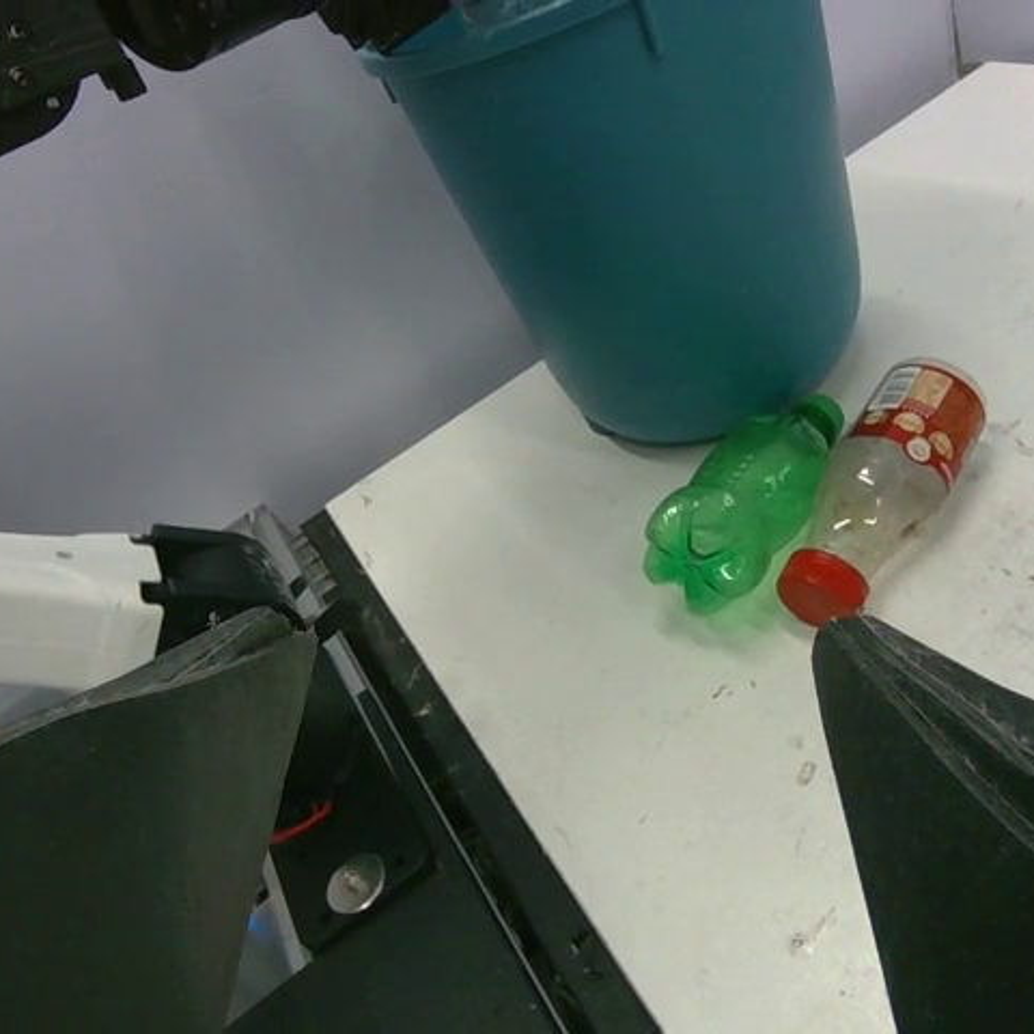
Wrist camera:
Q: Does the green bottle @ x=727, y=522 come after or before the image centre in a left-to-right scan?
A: after
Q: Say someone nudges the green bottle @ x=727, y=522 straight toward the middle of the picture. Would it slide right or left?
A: left
